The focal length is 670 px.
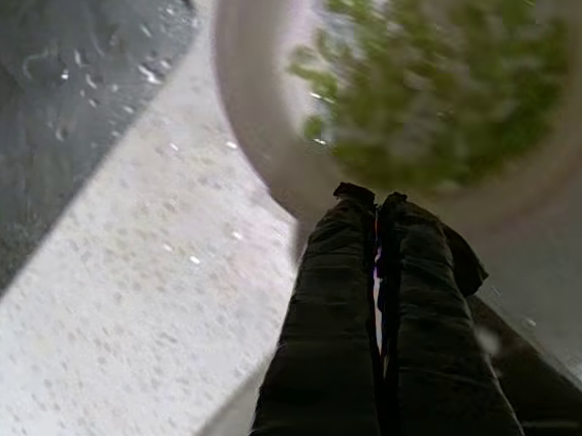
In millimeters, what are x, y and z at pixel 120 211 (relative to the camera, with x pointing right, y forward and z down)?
(-66, 262, -2)

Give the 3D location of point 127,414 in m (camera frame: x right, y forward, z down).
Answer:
(-0.067, 0.271, 0.081)

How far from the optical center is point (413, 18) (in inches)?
9.20

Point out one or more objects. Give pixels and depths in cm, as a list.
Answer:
- bowl [428, 46]: 23.3 cm

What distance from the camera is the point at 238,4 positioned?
0.246 metres

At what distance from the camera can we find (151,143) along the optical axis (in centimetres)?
25.7

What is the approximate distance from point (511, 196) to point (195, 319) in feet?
0.417

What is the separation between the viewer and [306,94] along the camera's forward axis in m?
0.245

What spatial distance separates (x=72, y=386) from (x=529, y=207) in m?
0.193

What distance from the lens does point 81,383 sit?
273 millimetres

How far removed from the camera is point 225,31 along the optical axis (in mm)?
248

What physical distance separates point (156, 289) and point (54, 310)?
0.148 feet

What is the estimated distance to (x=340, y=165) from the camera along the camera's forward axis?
0.246 m

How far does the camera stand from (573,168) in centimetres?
23.1

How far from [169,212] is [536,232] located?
0.444 ft
